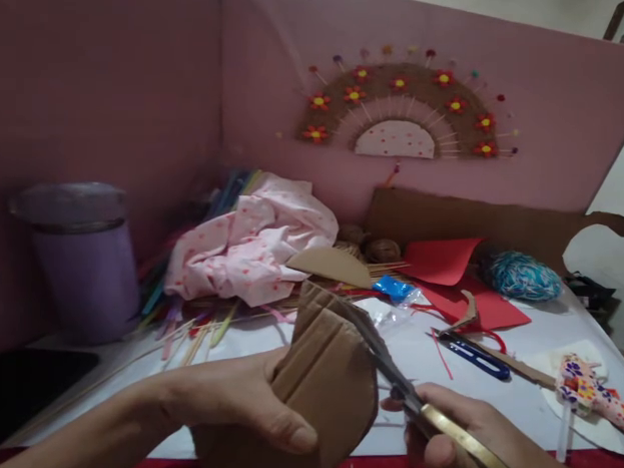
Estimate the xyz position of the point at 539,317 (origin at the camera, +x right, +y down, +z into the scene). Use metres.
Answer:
(0.376, 0.192, 0.457)

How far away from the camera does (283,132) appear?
0.597 metres

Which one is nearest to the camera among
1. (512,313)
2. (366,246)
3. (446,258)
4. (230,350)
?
(230,350)

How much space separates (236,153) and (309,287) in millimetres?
478

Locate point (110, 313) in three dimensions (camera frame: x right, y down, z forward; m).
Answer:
(-0.201, 0.110, 0.422)

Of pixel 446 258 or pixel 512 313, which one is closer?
pixel 512 313

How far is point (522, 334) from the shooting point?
0.418 meters

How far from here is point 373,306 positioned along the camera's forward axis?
19.13 inches

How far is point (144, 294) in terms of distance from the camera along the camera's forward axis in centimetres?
46.1

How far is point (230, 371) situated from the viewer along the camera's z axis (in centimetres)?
26.3

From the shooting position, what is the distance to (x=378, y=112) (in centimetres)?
53.5

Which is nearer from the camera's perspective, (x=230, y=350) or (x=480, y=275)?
(x=230, y=350)

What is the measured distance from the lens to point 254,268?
1.499ft

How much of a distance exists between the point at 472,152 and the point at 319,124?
0.294m

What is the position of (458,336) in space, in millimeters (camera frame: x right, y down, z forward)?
(206, 195, 421)

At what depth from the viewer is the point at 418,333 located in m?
0.432

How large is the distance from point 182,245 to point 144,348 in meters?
0.156

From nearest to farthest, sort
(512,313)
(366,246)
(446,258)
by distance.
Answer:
(512,313)
(446,258)
(366,246)

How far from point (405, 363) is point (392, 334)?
0.057 metres

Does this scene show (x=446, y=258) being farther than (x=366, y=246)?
No

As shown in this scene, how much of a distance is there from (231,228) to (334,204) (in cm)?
24.1

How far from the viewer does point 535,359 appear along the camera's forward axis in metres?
0.371

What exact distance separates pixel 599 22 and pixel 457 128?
2424 millimetres
